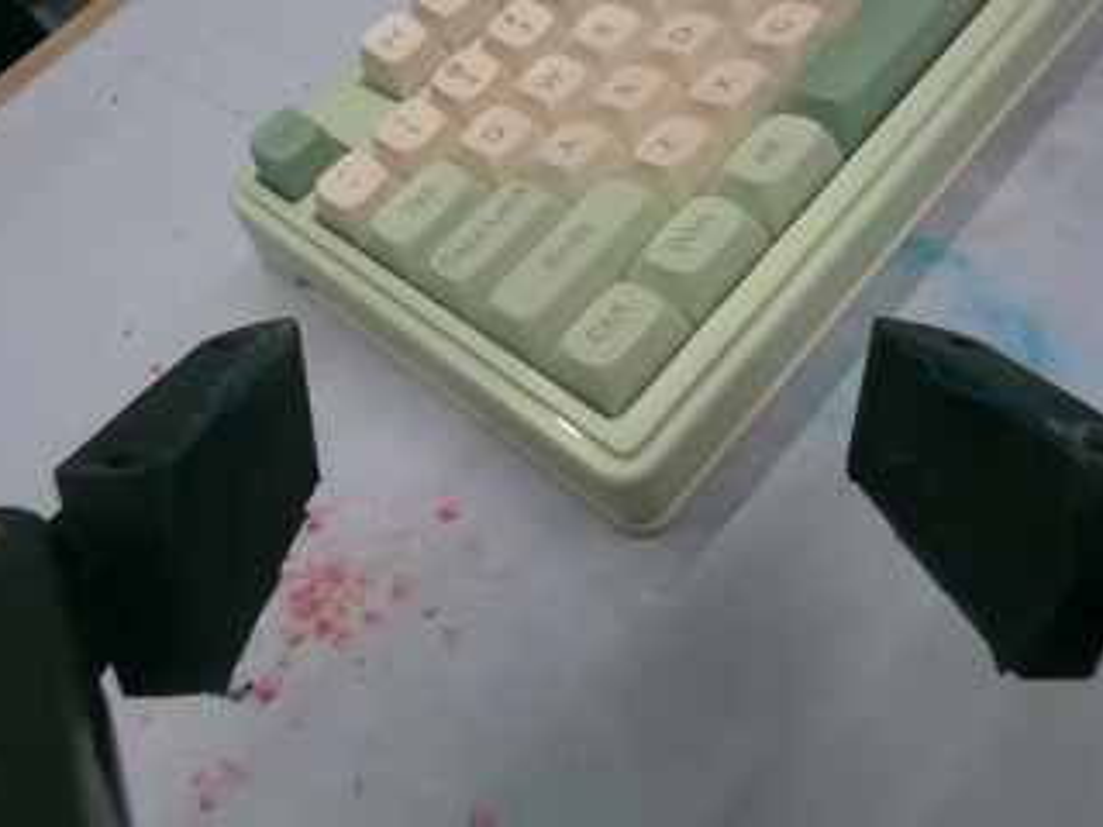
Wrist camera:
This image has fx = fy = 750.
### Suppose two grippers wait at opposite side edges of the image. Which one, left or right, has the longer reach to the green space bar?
left

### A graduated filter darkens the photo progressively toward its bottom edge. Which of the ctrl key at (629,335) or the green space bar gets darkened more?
the ctrl key

